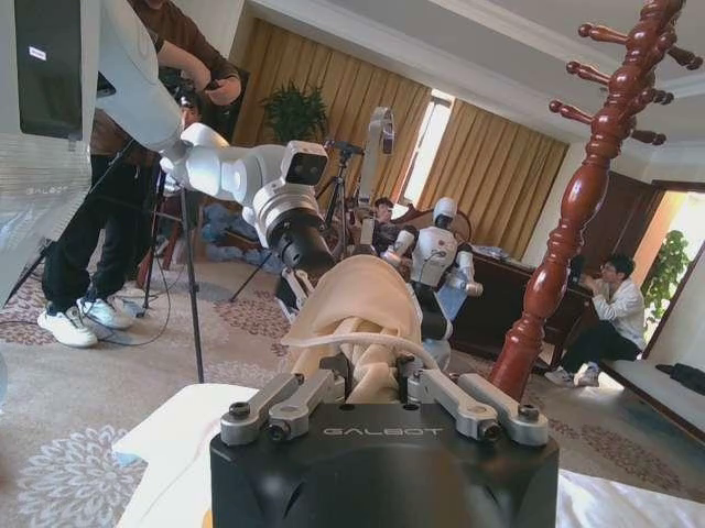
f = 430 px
measured depth of the coat stand located at (x=589, y=210): 0.97 metres.
depth to pixel (x=636, y=352): 3.50 metres.
nearest to cam (pixel (x=445, y=272)|pixel (x=133, y=177)): Pixel (x=133, y=177).
which farther pixel (x=52, y=505) vs pixel (x=47, y=350): Pixel (x=47, y=350).
depth of pixel (x=488, y=199): 5.41 metres.
lens-to-pixel (x=30, y=441) distance: 1.25 metres.
